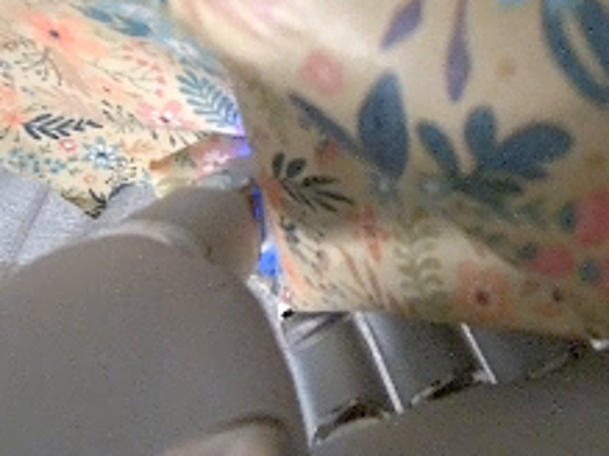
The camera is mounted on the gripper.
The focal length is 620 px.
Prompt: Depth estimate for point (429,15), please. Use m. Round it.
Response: 0.06m

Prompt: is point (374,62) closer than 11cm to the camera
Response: Yep

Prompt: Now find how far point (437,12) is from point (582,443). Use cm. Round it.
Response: 4cm

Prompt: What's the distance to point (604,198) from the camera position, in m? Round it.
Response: 0.06m

